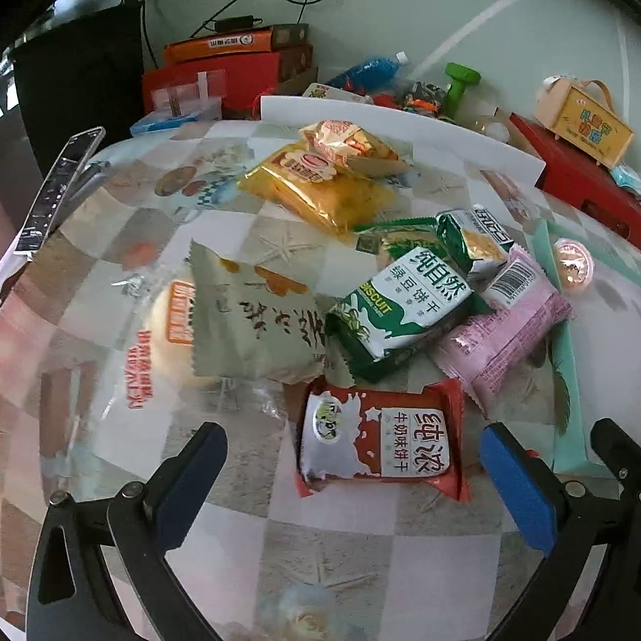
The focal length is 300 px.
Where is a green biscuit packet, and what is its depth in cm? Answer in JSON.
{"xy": [415, 299], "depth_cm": 14.8}
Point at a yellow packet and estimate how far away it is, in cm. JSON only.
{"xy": [335, 198], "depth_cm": 18.7}
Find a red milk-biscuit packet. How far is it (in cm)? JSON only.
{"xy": [390, 437], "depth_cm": 12.8}
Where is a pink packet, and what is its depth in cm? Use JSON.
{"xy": [478, 352], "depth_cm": 15.2}
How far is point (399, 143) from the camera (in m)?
0.300
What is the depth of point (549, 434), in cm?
16.1
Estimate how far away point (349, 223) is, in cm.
20.1
